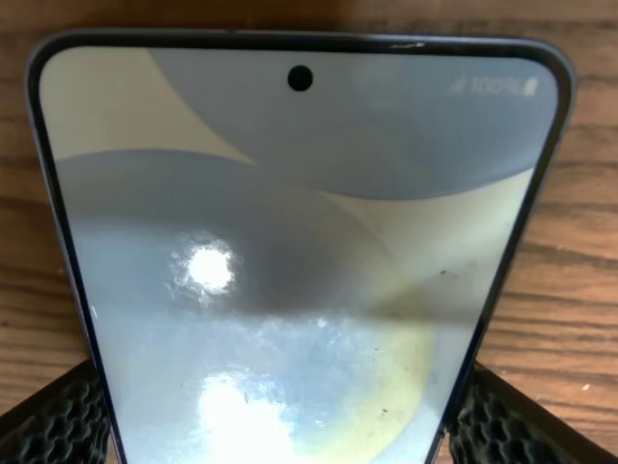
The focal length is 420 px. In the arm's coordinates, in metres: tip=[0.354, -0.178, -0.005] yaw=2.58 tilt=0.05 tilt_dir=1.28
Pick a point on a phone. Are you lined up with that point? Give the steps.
Phone: at (294, 174)
Going straight down, the gripper lands at: (260, 384)
Gap right in the image ≈ 0.005 m
Gap up in the image ≈ 0.052 m
Image right, in the arm's axes = (cos(yaw), sin(yaw)) = (cos(2.58), sin(2.58)) = (-0.846, 0.533)
Image up, in the arm's axes = (-sin(yaw), cos(yaw)) = (-0.533, -0.846)
Move = gap right × image right + gap up × image up = 0.005 × (-0.846, 0.533) + 0.052 × (-0.533, -0.846) = (-0.032, -0.041) m
Target = tip + move = (0.354, -0.178) + (-0.032, -0.041) = (0.322, -0.219) m
Length of the move = √((-0.032)² + (-0.041)²) = 0.052 m
Lined up (within 0.02 m)? 0.052 ≥ 0.02, so no
